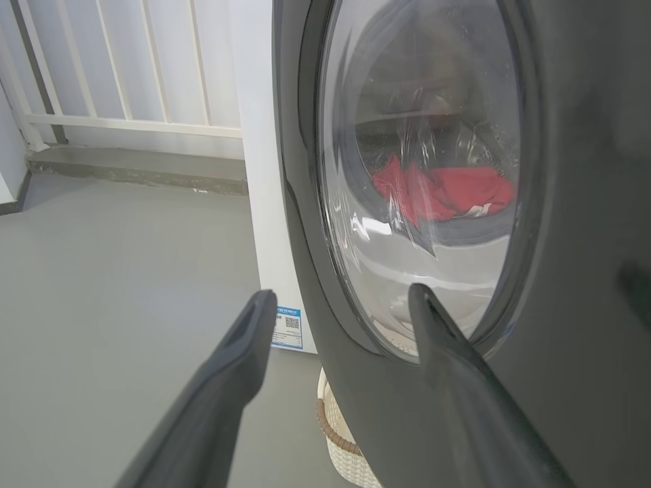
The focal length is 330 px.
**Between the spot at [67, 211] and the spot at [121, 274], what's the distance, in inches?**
21.0 in

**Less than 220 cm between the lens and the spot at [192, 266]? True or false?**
true

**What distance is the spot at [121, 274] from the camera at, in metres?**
0.903 m

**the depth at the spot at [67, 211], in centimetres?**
121.9 cm

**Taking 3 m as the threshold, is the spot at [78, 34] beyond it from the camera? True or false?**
false

